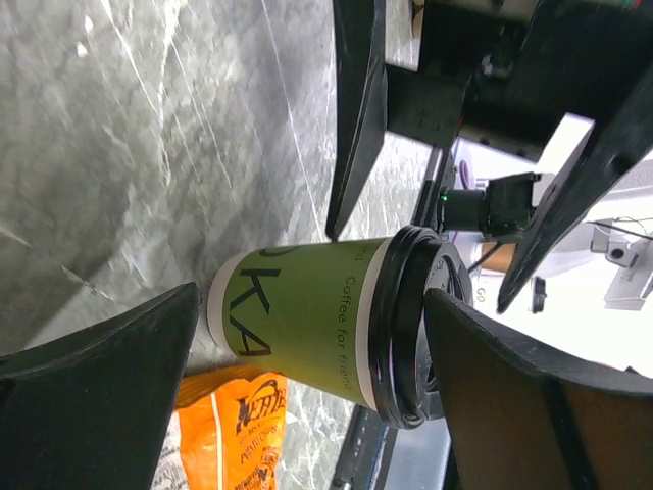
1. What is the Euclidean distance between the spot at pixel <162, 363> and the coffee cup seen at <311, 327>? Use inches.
2.6 in
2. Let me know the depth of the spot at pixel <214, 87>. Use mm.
207 mm
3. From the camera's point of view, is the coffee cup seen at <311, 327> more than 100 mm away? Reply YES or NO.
YES
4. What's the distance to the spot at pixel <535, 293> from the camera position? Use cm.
87.5 cm
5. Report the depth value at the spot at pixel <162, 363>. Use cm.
11.9 cm
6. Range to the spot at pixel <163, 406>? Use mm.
119 mm
